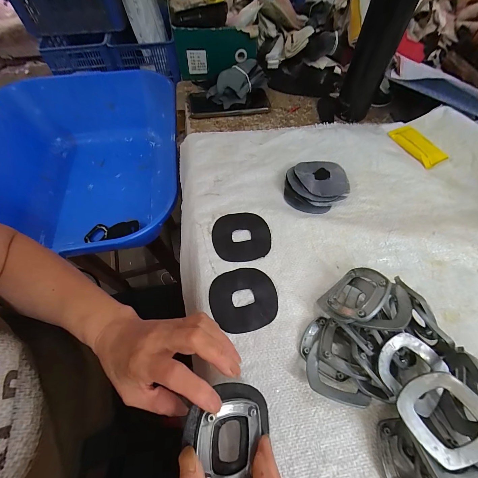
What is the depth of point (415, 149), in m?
0.437
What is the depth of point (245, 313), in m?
0.295
